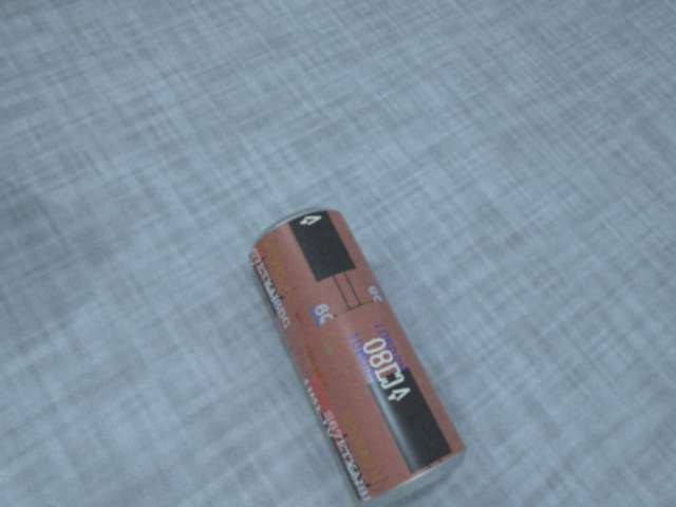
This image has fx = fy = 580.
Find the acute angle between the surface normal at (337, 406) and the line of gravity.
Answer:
54 deg
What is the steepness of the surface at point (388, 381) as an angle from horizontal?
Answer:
1 deg
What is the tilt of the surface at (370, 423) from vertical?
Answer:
60 deg
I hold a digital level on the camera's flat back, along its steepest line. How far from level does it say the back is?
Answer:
27 deg
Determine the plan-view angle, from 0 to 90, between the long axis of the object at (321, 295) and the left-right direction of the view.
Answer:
64 deg
